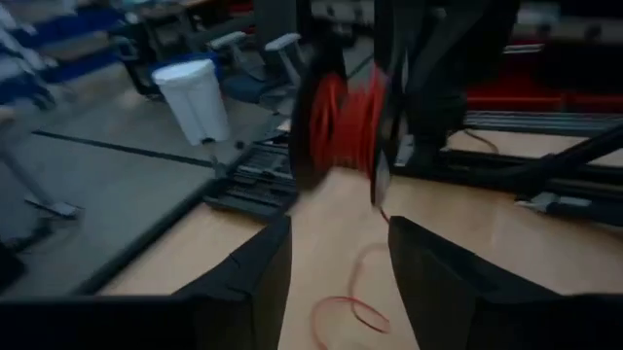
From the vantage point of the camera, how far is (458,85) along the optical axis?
0.497 feet

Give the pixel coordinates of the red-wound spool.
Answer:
[343, 122]

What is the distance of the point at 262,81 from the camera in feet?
6.66

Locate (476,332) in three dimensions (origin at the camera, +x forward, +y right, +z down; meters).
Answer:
(0.060, 0.031, 0.030)

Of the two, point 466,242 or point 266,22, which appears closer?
point 466,242

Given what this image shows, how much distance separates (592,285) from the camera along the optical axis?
0.33 metres

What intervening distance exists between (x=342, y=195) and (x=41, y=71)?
5254 millimetres

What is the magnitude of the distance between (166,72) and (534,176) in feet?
8.39

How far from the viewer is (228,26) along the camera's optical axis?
2.97 metres

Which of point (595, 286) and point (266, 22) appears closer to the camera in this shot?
point (595, 286)

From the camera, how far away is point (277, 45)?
69.22 inches

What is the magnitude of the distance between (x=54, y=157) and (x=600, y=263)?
3869mm

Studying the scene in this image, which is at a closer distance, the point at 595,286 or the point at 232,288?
the point at 232,288

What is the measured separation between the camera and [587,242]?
1.228 ft

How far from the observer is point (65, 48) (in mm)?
4158

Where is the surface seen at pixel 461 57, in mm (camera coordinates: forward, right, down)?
(145, 69, -56)

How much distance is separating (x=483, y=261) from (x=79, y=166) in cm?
336.9

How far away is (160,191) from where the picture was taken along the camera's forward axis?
2.16 meters
